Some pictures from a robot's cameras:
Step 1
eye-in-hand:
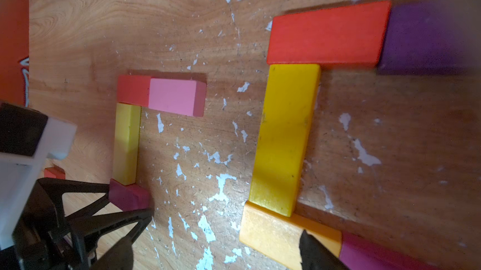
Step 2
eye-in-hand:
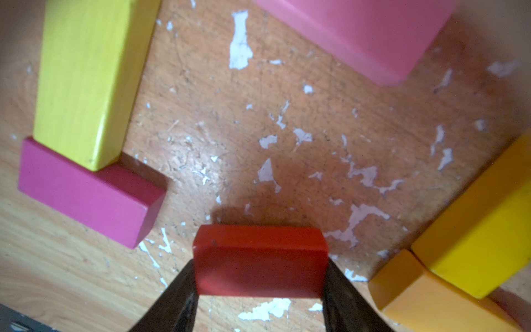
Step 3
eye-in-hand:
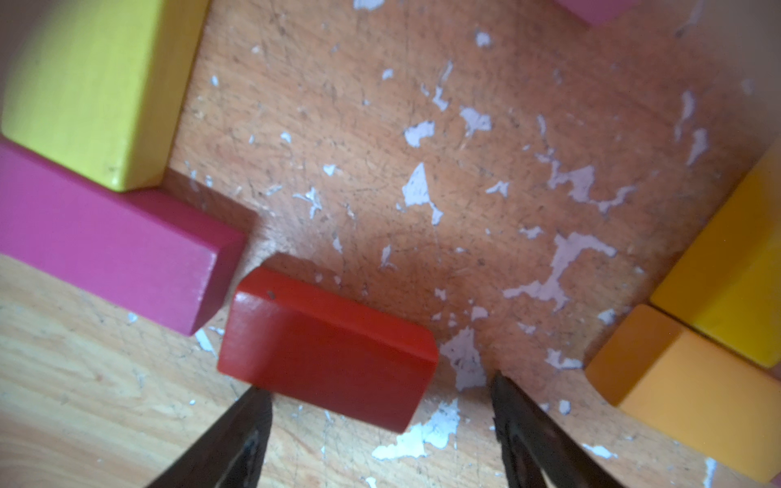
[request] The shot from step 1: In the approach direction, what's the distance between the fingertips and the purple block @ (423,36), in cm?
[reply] 3.4cm
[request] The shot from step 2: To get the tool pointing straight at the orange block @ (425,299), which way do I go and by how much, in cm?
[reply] right by 7.6cm, down by 0.4cm
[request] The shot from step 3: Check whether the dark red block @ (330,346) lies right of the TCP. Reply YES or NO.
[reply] NO
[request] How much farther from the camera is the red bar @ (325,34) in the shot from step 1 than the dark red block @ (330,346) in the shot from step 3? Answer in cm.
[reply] 2.8cm
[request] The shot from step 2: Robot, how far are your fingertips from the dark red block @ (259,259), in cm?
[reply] 1.6cm
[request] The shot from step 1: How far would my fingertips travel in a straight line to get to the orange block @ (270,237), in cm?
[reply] 4.9cm
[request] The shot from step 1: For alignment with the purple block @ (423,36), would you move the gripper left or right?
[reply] right
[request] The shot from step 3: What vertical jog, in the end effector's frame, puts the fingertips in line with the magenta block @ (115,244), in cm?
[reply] up by 5.5cm
